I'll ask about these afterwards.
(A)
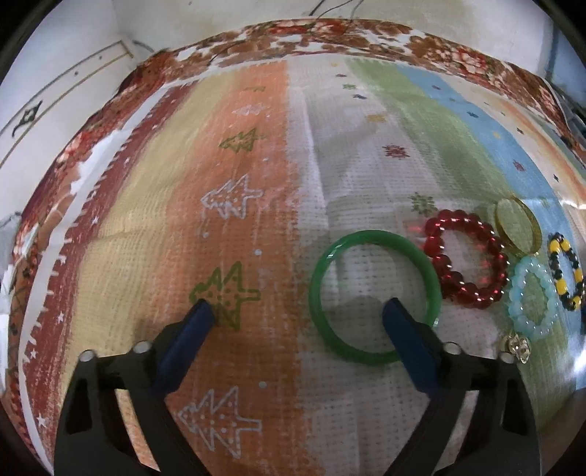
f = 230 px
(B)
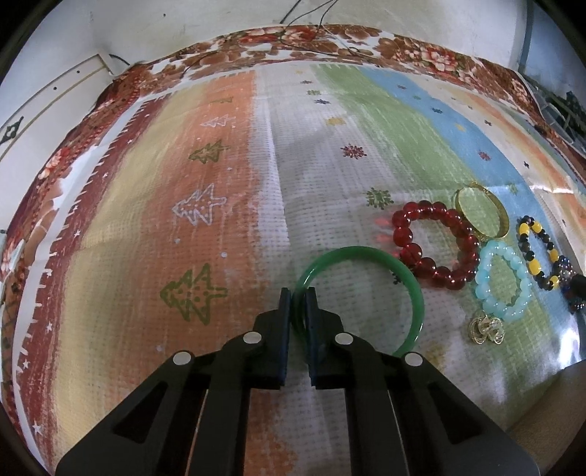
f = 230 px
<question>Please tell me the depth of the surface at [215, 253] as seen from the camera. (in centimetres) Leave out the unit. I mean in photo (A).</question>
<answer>12.6</answer>
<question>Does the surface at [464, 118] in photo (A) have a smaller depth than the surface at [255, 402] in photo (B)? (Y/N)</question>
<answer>N</answer>
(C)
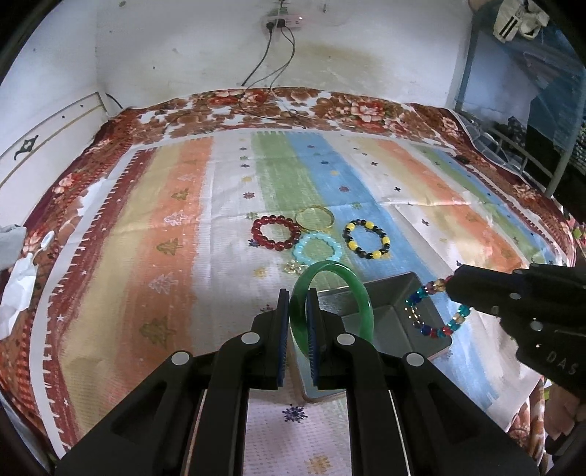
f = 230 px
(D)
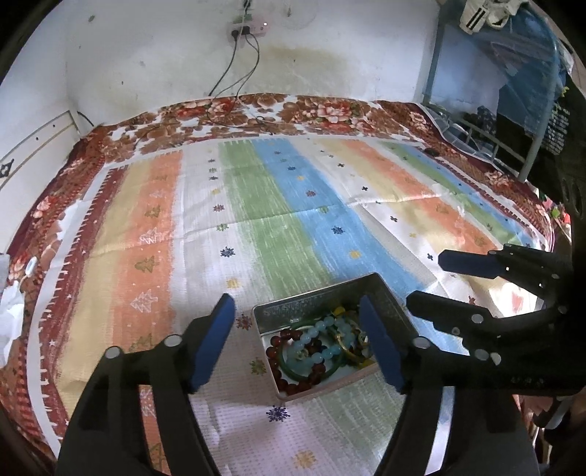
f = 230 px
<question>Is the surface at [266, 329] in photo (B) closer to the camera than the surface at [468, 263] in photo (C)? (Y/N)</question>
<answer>Y</answer>
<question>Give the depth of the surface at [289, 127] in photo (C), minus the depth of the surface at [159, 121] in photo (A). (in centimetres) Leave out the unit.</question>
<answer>45.2</answer>
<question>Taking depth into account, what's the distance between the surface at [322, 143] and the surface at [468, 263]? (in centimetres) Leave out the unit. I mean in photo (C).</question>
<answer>50.6</answer>
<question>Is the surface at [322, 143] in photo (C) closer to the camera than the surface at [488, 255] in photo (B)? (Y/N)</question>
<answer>N</answer>
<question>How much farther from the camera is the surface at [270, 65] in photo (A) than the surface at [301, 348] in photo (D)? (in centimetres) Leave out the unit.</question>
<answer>11.7</answer>
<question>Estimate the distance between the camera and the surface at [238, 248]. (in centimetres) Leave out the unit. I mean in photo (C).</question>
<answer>31.4</answer>
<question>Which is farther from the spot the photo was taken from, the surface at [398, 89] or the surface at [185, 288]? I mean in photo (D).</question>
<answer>surface at [398, 89]</answer>
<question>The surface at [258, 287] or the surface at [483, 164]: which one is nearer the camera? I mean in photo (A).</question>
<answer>surface at [258, 287]</answer>
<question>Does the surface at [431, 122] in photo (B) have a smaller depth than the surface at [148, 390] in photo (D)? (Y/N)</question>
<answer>N</answer>
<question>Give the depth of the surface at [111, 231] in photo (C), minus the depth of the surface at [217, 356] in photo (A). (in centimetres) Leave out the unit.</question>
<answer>21.3</answer>
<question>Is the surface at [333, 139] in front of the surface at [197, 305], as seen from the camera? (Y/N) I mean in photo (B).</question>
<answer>N</answer>
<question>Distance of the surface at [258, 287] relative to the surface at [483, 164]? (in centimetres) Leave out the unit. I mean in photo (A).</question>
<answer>24.2</answer>
